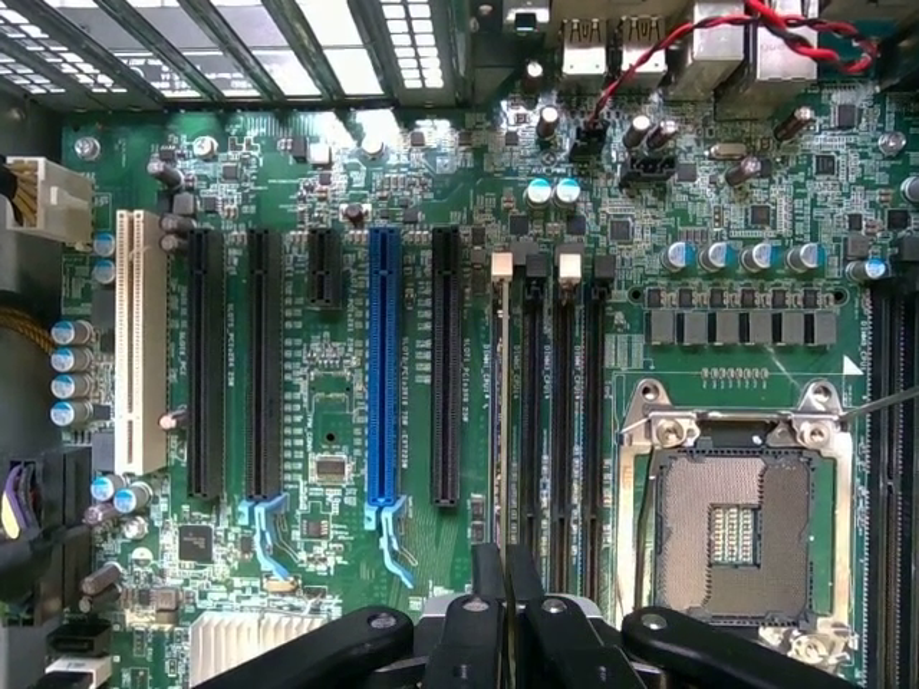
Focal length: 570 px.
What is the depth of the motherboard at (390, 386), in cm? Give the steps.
Actual size ~ 27.0 cm
Edge pixels: (59, 390), (867, 381)
Size in the image = sqrt((867 - 59)**2 + (390 - 381)**2) = 808 px
Distance from the camera = focal length * actual size / size in the image = 570 * 27.0 / 808 = 19.0 cm
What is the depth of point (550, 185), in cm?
19.0
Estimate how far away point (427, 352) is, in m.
0.19
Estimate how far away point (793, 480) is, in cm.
18.5
